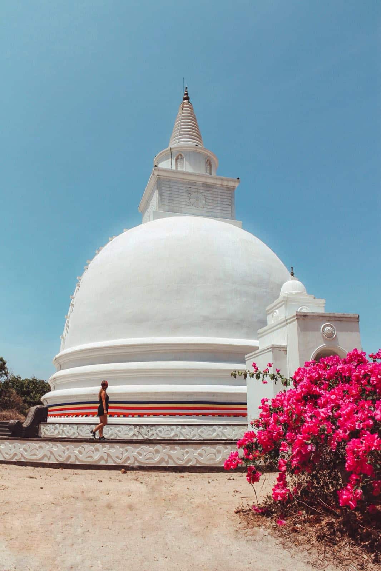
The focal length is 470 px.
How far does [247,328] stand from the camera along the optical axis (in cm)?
1527

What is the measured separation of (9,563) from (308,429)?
3.15 meters

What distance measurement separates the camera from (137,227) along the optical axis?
62.4 feet

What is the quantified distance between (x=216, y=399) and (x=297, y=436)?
8.97 m

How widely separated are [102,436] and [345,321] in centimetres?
613

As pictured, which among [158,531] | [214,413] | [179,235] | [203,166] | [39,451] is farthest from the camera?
[203,166]

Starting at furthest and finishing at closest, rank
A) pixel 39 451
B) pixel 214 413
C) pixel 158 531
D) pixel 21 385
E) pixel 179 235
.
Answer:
pixel 21 385, pixel 179 235, pixel 214 413, pixel 39 451, pixel 158 531

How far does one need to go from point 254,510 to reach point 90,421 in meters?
9.48

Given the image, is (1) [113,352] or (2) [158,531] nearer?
(2) [158,531]

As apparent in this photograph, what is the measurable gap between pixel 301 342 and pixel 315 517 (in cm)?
561

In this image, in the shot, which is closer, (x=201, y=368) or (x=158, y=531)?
(x=158, y=531)

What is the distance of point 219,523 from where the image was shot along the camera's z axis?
5.54 meters

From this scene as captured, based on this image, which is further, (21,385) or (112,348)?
(21,385)

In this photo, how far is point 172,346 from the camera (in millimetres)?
14492

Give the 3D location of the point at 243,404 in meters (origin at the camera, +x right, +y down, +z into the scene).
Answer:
(1.57, 3.52, 14.00)

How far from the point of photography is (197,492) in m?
7.02

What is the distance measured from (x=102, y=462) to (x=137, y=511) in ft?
9.30

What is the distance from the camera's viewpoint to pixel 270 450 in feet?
18.9

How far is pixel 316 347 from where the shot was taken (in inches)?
420

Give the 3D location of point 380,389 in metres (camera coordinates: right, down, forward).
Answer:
(2.16, 1.18, 5.36)

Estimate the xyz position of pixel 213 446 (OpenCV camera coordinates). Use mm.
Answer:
(440, 3040, 8891)

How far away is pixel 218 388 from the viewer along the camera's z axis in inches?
552

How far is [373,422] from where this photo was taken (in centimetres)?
479
